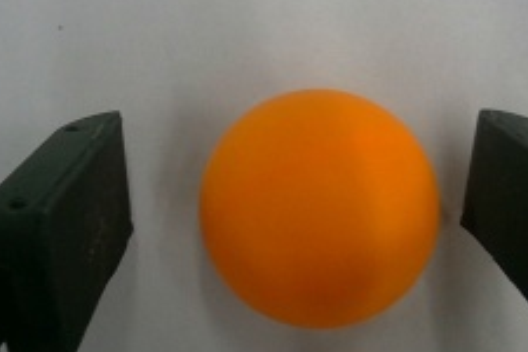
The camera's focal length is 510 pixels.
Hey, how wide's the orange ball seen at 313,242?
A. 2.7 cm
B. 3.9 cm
B
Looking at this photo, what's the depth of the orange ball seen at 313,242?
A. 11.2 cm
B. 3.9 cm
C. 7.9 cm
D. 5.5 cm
C
